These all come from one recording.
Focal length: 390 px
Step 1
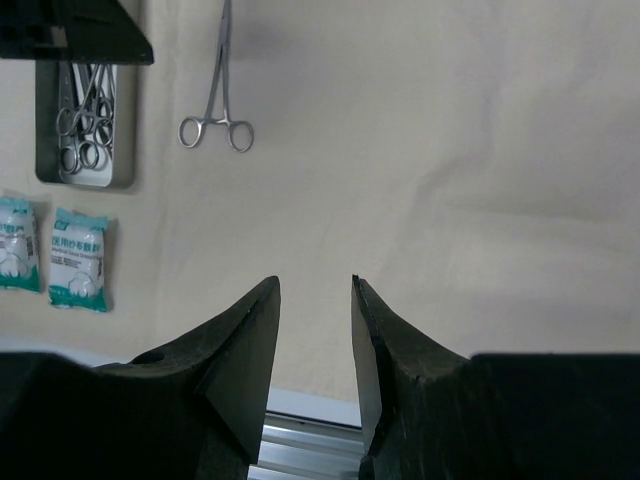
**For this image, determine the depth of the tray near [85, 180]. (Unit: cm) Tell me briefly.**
Close to 40cm.

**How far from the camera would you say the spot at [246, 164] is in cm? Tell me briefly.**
About 37cm.

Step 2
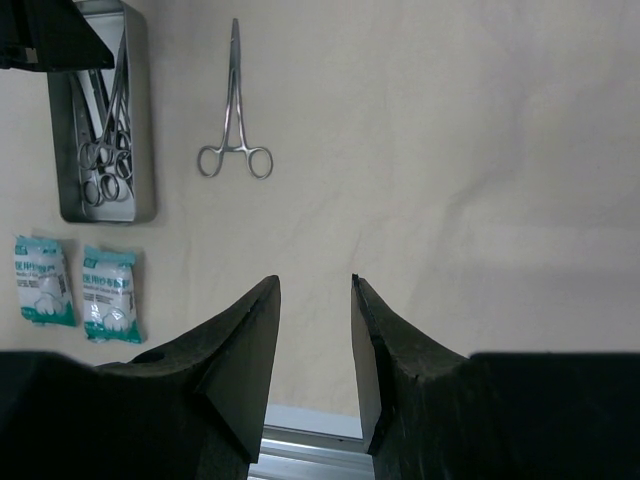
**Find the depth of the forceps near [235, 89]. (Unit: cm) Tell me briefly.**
Close to 35cm.

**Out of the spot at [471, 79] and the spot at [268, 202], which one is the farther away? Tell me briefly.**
The spot at [268, 202] is more distant.

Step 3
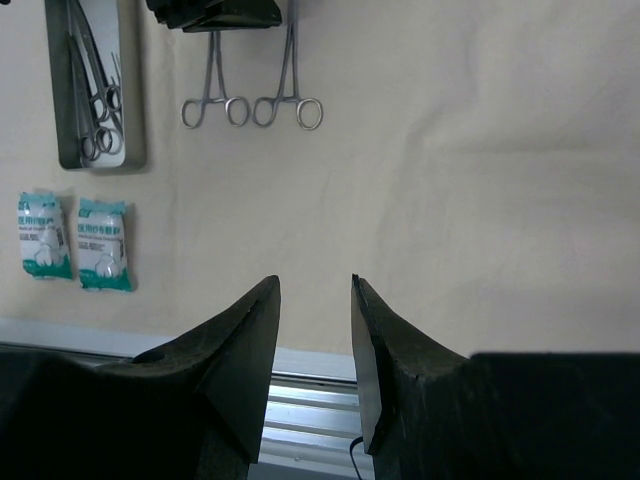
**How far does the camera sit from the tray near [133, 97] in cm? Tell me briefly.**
The camera is 40cm from the tray near [133, 97].

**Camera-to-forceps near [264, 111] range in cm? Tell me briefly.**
About 38cm.

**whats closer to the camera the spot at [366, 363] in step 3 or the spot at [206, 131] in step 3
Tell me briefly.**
Looks like the spot at [366, 363] in step 3.

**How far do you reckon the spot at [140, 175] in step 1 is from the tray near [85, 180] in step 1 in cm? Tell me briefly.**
~6cm

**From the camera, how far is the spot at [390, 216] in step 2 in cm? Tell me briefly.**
The camera is 34cm from the spot at [390, 216] in step 2.

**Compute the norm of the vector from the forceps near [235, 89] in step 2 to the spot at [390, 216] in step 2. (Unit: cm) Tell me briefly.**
I get 18cm.

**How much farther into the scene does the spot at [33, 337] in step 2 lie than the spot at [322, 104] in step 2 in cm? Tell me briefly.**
Approximately 11cm.

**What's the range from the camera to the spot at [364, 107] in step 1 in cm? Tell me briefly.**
It's 34cm away.

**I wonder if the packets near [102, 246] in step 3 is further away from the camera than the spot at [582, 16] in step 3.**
Yes

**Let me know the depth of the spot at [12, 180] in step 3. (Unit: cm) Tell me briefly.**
46cm, roughly.

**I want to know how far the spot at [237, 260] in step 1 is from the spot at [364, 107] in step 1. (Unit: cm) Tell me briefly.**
approx 18cm

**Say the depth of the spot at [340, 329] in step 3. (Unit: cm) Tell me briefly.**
It's about 38cm away.

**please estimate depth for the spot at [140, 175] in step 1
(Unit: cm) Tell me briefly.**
Looks like 39cm.

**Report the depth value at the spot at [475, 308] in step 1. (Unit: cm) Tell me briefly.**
Roughly 34cm.

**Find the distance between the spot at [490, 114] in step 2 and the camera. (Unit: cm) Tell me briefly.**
Roughly 31cm.

